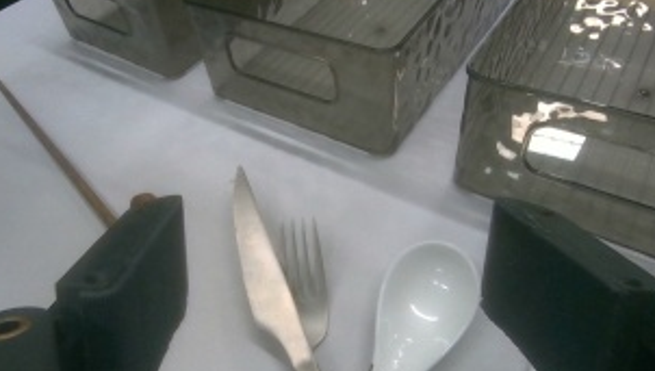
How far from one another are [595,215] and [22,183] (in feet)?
1.127

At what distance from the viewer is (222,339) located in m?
0.223

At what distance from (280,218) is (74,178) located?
0.147 metres

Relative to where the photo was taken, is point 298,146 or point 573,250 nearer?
point 573,250

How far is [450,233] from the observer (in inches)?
10.07

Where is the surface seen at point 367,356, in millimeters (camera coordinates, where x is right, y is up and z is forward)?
(18, -77, 213)

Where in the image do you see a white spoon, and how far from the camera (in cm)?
(413, 313), 21.4 cm

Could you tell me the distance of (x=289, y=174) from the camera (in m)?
0.294

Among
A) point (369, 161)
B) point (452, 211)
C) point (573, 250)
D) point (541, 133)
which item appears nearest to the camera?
point (573, 250)

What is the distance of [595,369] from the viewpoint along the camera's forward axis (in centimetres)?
7.1

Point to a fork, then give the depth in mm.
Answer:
(306, 263), 247 mm

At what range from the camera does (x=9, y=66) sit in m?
0.409

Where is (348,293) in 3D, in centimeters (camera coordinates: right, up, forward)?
(1.0, -5.4, 23.5)

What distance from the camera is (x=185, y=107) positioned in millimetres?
347

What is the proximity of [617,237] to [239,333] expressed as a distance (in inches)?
7.41

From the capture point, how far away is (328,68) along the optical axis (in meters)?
0.271

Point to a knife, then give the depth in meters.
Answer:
(261, 259), 0.233 meters

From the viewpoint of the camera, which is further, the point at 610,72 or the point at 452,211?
the point at 610,72

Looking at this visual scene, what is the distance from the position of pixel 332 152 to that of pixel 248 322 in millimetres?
123

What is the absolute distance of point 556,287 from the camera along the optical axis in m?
0.079
